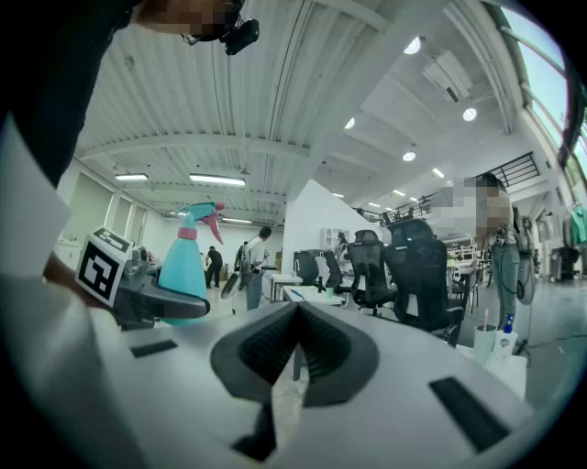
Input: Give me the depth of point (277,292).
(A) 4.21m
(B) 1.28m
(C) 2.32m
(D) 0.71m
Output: C
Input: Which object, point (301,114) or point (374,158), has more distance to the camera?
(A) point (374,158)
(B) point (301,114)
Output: A
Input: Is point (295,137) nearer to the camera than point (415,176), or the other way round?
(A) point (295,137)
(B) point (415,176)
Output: A
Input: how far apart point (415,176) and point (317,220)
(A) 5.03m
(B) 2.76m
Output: A
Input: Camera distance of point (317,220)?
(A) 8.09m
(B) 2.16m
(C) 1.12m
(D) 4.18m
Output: D
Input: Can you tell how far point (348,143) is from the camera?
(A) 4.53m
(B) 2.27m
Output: A
